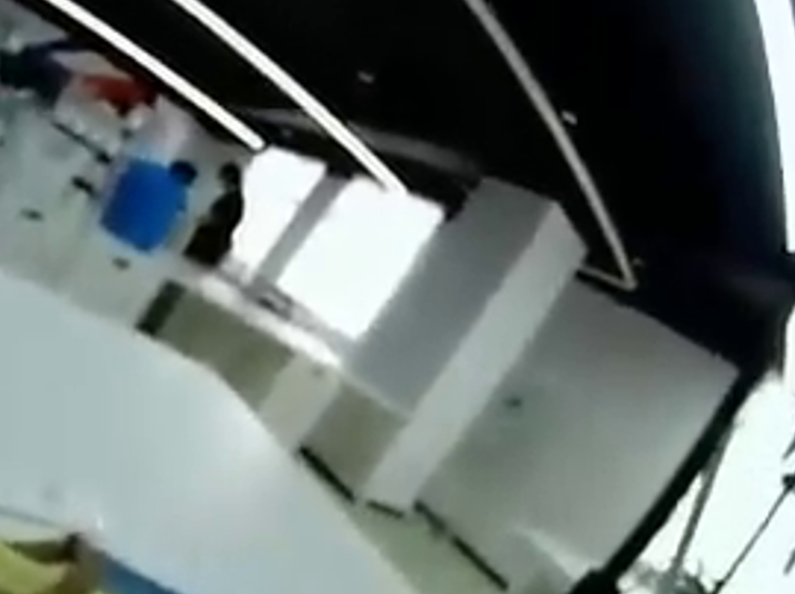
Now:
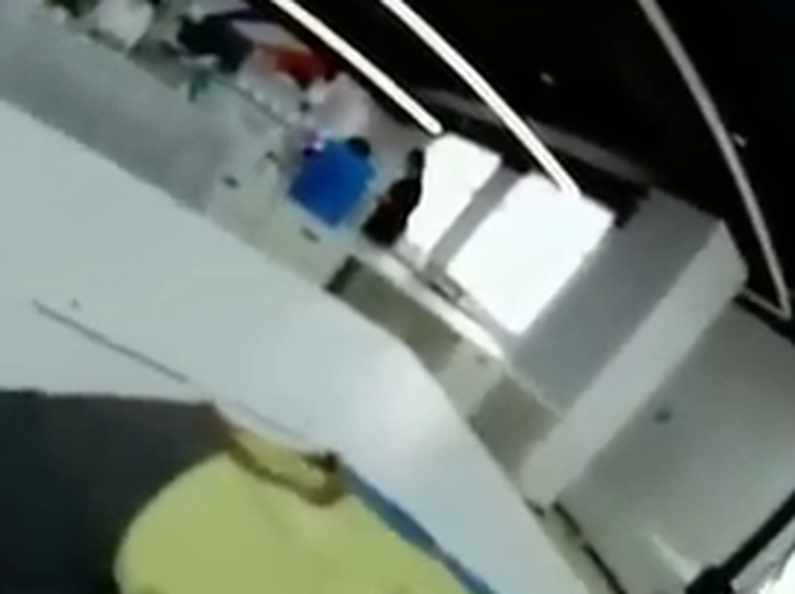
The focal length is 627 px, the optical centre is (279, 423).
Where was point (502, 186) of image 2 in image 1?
[327, 194]
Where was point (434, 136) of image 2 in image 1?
[255, 151]
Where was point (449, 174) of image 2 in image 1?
[271, 187]
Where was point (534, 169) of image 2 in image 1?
[359, 172]
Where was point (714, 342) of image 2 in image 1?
[558, 322]
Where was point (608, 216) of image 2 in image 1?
[437, 211]
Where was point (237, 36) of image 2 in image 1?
[55, 67]
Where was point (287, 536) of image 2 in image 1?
out of view
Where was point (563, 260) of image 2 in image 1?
[395, 260]
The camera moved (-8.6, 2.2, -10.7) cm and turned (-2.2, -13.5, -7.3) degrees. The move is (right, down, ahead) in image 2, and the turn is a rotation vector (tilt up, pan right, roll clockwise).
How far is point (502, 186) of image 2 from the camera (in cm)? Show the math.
Match in image 1: (327, 194)
Lens distortion: too large to triangulate
Depth: about 569.8 cm
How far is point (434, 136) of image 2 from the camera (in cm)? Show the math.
Match in image 1: (255, 151)
Lens distortion: too large to triangulate
Depth: about 611.9 cm
